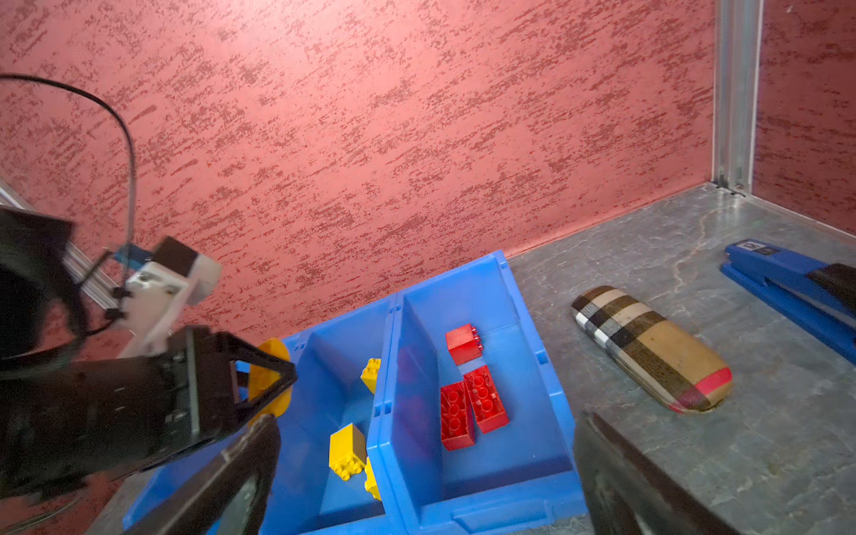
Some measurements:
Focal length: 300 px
### lateral delta fingertips to the tan plaid case at [670, 363]
I need it in mm. Digits only. Count left as positive.
-228

### How far is the tan plaid case at [670, 363] beyond where the jaws currently end, along the gripper axis (mm)? Digits only.
140

